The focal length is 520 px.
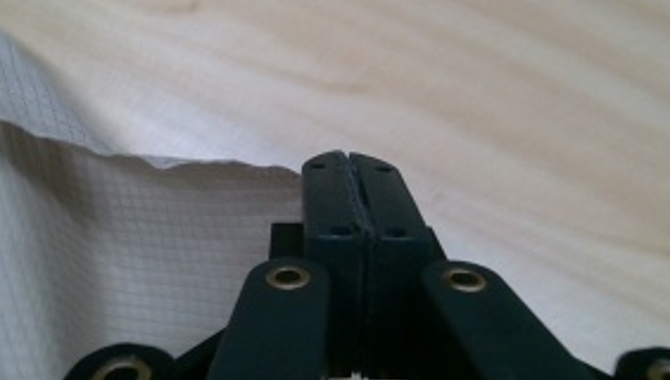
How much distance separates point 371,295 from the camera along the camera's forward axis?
0.081 m

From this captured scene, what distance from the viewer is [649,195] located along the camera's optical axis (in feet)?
0.552

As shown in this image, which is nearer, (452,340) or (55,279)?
(452,340)

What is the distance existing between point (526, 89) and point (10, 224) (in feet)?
0.524

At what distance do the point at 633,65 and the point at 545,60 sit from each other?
0.034 m

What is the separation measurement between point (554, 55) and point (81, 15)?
0.165 meters

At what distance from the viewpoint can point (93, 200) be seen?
121mm

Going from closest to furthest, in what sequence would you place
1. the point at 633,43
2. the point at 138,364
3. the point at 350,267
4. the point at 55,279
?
the point at 138,364 → the point at 350,267 → the point at 55,279 → the point at 633,43

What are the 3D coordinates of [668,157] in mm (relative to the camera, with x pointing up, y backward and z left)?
(11, -176, -110)

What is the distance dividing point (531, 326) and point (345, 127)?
10.6 centimetres

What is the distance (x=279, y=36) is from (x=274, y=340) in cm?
13.4

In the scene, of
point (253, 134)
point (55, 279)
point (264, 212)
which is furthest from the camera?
point (253, 134)

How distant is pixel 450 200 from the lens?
0.512 feet

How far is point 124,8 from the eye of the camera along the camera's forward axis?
16.9 centimetres

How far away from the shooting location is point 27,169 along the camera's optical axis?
0.121 metres

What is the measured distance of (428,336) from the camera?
0.072 m

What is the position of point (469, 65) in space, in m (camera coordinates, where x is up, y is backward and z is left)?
(0.043, -0.181, -0.046)

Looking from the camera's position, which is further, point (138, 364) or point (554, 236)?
point (554, 236)

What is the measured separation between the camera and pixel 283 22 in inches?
6.98

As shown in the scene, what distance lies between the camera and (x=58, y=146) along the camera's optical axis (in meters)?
0.126

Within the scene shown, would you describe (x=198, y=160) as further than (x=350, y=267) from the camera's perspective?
Yes

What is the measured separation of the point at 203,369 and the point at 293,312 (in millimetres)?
13

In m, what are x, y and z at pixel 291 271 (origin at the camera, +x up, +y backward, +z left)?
(-0.012, -0.074, 0.006)
